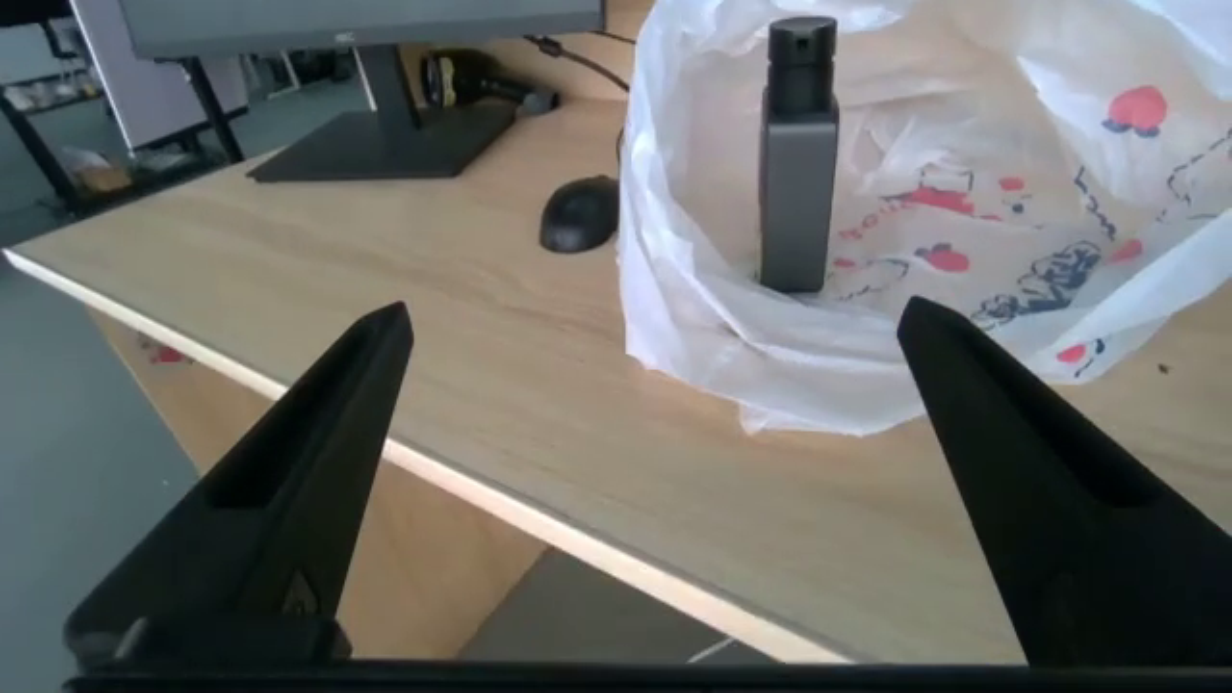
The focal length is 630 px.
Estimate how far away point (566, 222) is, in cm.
43.5
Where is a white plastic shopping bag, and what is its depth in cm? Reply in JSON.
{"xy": [963, 251], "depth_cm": 37.3}
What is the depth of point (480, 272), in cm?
42.6
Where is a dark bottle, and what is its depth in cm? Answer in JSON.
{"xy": [799, 164], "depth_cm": 31.5}
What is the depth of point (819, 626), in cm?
20.1
